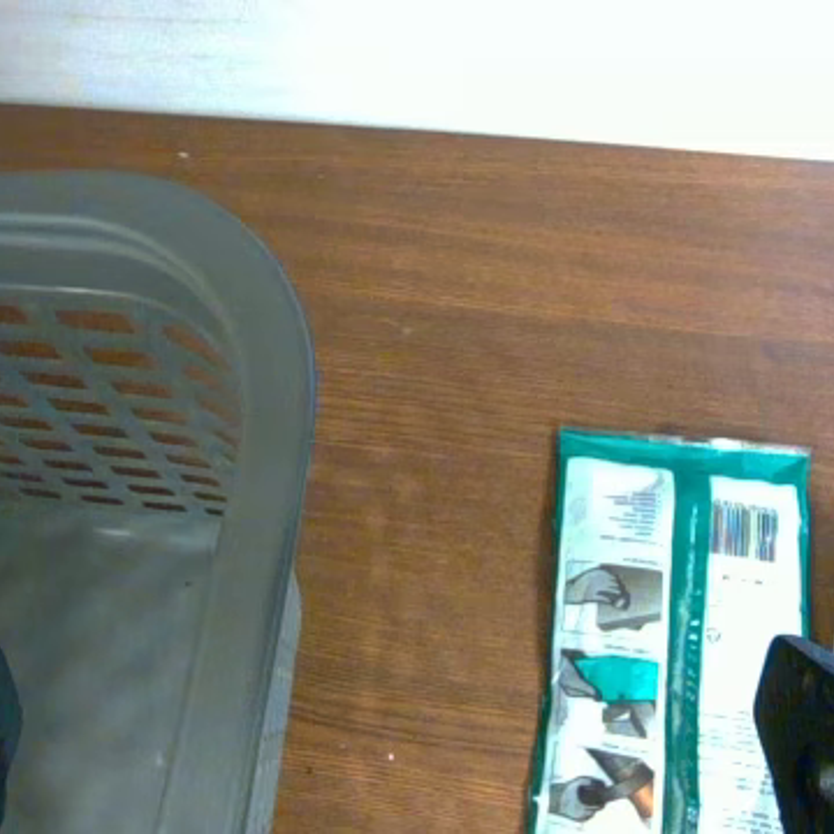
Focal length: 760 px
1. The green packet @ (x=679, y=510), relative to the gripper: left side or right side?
For the green packet @ (x=679, y=510), it's right.
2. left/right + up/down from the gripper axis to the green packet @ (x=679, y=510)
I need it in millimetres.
The gripper should go 162 millimetres to the right and 161 millimetres down.
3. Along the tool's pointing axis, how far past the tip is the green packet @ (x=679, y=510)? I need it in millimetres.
The green packet @ (x=679, y=510) is 288 millimetres ahead.
